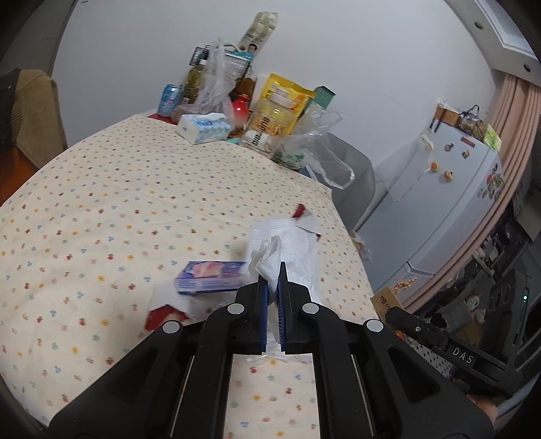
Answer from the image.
Locate a blue packet with one point. -> [211, 278]
Give me the range from the camera to the spot at pixel [108, 104]. -> Around 80.3 cm.
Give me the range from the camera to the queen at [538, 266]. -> This image doesn't seem to have a queen in it.
